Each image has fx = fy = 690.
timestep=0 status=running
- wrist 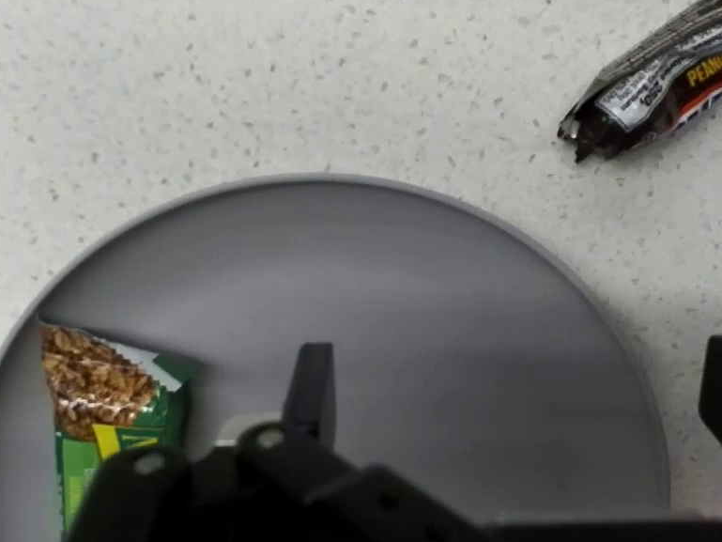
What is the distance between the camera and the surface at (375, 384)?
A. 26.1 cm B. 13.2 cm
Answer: A
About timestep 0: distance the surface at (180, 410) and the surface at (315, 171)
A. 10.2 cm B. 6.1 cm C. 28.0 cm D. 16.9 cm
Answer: A
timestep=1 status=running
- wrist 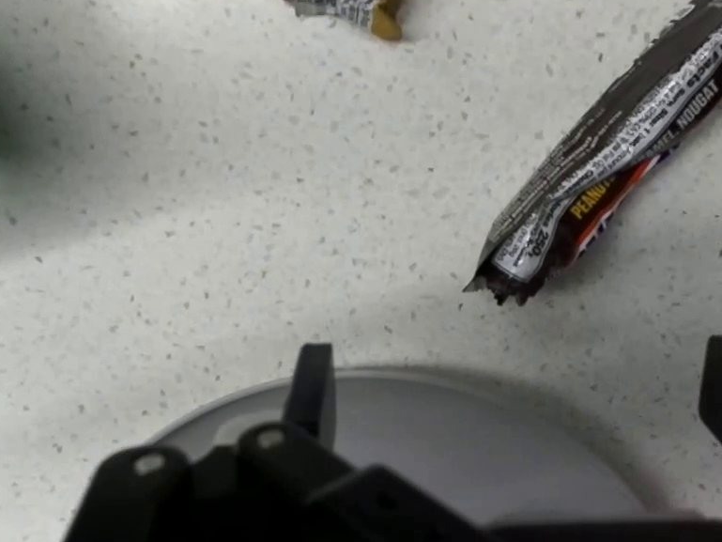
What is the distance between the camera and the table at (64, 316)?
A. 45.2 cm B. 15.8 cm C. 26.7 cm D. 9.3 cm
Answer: C
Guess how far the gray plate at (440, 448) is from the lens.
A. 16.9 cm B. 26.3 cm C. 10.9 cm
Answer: B
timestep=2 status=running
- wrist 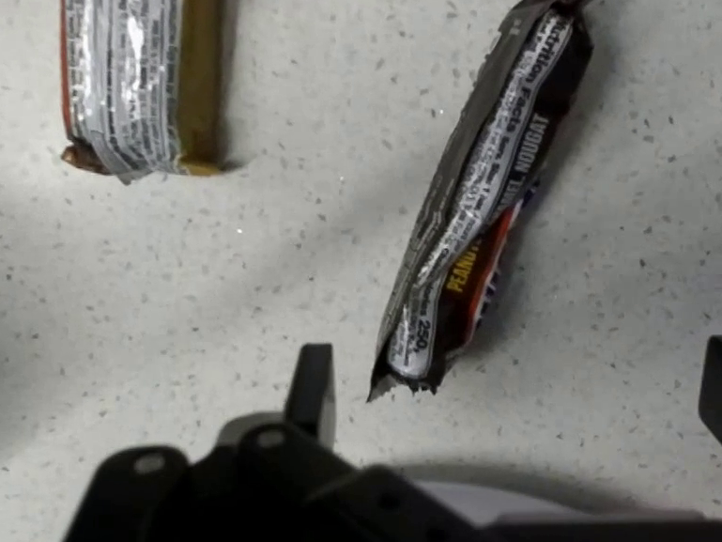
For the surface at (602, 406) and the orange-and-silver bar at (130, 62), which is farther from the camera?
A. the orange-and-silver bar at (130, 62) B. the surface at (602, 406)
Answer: B
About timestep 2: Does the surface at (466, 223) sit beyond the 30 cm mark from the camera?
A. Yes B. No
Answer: B
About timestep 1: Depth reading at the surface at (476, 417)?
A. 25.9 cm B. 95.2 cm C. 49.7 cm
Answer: A
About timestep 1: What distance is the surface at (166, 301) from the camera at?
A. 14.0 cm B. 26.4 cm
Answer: B
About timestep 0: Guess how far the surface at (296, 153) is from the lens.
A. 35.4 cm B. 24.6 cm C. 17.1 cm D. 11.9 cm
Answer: B
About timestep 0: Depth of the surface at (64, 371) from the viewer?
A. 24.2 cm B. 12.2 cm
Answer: A
